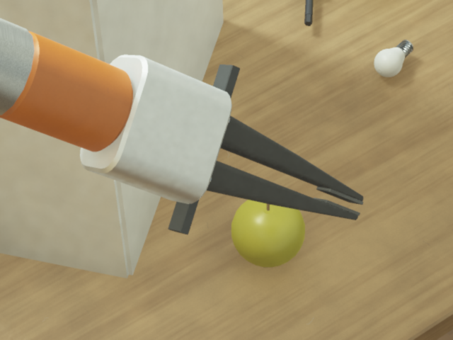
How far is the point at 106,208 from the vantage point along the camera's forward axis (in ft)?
3.636

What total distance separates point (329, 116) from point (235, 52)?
12.0 centimetres

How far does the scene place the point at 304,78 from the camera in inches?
51.89

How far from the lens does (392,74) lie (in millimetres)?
1303

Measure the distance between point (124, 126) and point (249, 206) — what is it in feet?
1.425

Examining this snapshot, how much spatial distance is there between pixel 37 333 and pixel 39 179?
0.134 meters

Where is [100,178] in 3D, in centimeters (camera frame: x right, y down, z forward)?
(-9.7, 0.6, 107.9)

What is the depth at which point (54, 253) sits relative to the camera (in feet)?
3.866

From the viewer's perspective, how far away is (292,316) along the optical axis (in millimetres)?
1152

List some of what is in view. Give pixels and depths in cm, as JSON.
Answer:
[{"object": "bulb", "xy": [392, 59], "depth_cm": 129.7}]

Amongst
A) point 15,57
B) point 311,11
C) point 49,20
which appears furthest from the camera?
point 311,11

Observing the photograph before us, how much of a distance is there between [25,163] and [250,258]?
204 millimetres

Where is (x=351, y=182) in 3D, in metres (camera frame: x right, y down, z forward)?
(0.110, 0.011, 1.238)

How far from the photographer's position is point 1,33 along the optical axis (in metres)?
0.690

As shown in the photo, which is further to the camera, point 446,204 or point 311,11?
point 311,11

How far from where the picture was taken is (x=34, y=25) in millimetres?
963

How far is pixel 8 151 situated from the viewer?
1083 millimetres
